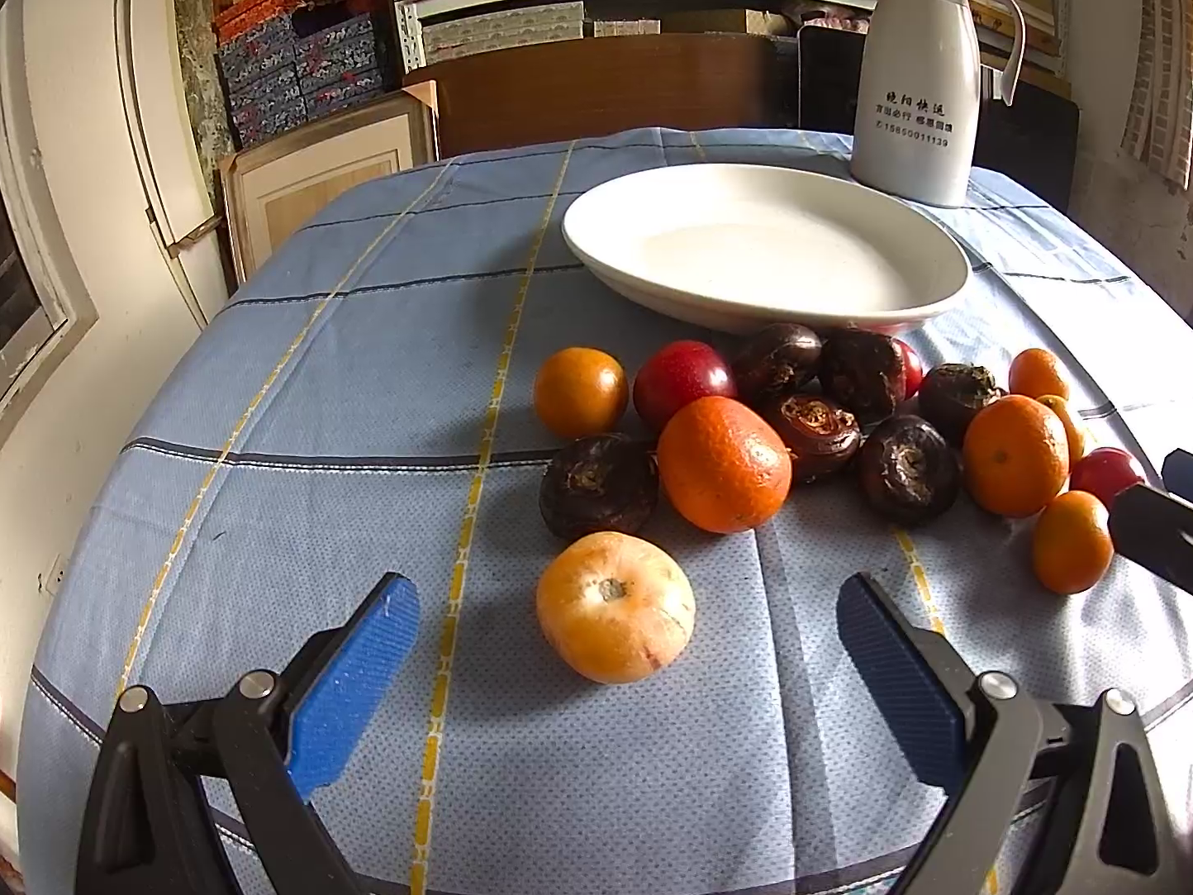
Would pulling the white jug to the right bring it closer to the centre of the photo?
no
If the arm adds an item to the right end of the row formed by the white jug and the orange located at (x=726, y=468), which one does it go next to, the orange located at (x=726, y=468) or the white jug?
the white jug
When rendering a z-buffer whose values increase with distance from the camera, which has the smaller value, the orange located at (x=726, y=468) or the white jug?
the orange
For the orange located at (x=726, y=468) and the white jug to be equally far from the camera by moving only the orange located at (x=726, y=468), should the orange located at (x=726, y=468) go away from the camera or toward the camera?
away from the camera
